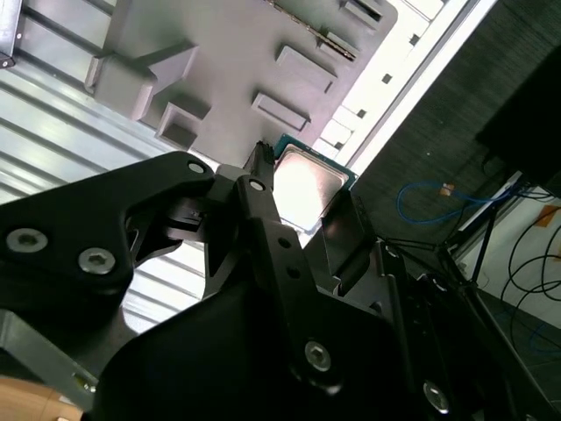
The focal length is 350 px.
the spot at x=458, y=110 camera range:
118 cm.
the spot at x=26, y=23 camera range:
31 cm.
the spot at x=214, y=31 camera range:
31 cm.
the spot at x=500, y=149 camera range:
115 cm.
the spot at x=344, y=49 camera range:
30 cm.
